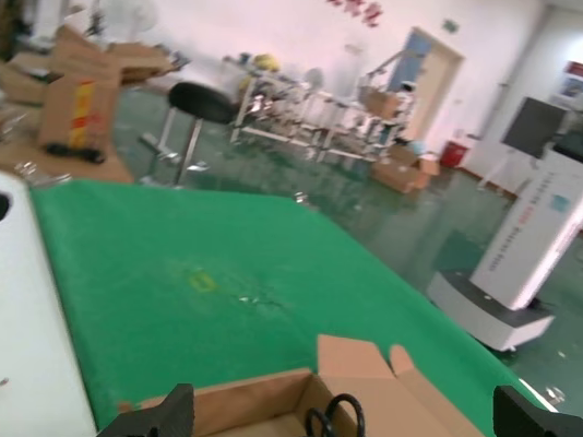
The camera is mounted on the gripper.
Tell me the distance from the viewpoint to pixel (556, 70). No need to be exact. 20ft.
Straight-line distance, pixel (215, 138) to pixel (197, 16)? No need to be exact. 4ft.
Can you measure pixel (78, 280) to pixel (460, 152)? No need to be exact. 24ft.
